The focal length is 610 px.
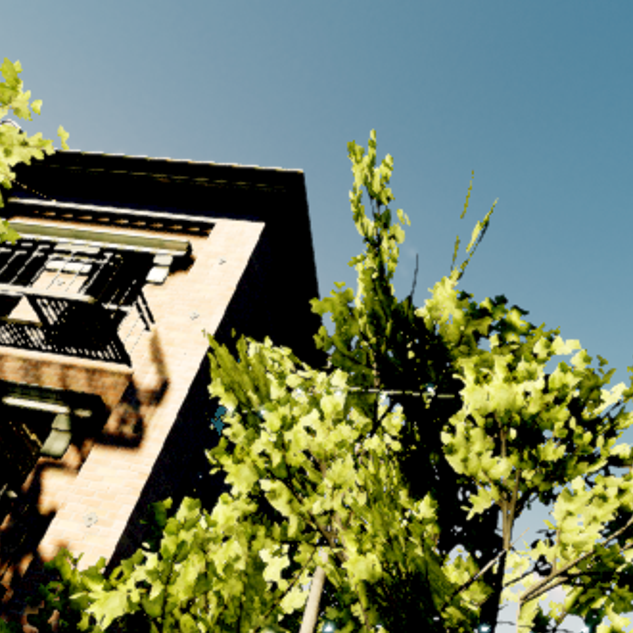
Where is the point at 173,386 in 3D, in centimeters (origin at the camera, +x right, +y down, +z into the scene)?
(-184, 87, 835)

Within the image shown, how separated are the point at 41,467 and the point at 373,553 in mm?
4901

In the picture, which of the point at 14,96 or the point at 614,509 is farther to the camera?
the point at 14,96

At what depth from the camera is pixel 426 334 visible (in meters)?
5.80

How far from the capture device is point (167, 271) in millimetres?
10038

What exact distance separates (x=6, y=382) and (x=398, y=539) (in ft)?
20.2

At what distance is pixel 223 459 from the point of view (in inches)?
195

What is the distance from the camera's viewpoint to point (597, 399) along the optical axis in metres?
5.87

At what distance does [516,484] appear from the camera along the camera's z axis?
4.96 metres

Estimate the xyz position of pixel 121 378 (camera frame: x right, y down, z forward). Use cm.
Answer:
(-265, 81, 883)

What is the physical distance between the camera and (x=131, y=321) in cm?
950

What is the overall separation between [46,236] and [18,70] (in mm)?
6032

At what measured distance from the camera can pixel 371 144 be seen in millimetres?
6092

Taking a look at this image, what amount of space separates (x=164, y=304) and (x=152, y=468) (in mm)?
2869

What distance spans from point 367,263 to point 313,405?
1.74 metres

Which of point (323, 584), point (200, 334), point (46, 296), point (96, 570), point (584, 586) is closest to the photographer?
point (96, 570)

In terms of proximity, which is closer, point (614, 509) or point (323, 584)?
point (614, 509)

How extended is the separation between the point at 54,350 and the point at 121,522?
3.03m

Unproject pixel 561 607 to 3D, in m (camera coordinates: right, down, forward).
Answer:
(2.11, 2.45, 5.42)

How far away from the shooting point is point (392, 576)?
16.3ft

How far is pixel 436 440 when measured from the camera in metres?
6.22

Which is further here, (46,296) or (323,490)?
(46,296)

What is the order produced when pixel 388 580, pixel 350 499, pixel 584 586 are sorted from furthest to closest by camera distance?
pixel 350 499
pixel 388 580
pixel 584 586
